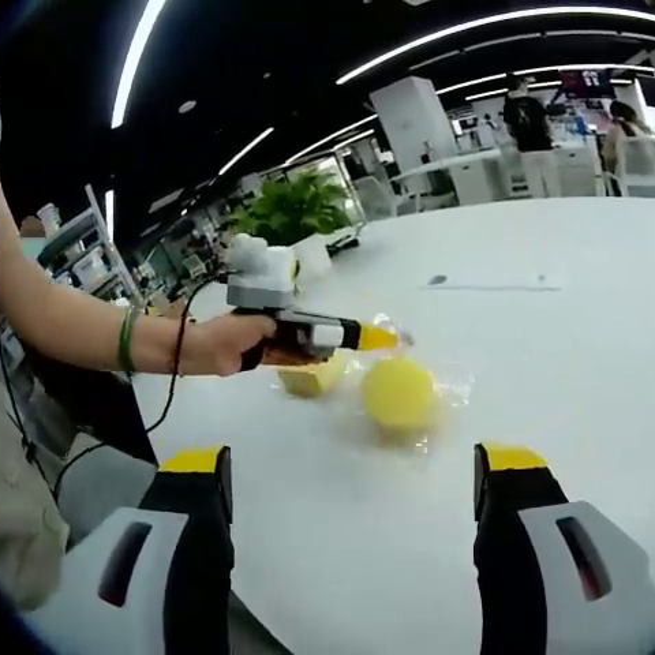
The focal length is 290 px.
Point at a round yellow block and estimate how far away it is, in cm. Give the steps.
Location: (397, 385)
Edges: (399, 358), (399, 430)
Apparent span = 430 − 358 = 72 px
Physical span ≈ 8.2 cm
Distance = focal length × physical span / apparent span = 290 × 8.2 / 72 = 33.0 cm
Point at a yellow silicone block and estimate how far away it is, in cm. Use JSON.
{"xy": [310, 381], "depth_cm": 40.6}
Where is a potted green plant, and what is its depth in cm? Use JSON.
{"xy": [300, 208], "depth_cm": 76.5}
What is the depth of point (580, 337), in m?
0.285
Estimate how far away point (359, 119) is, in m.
4.636
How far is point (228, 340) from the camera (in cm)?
26.7
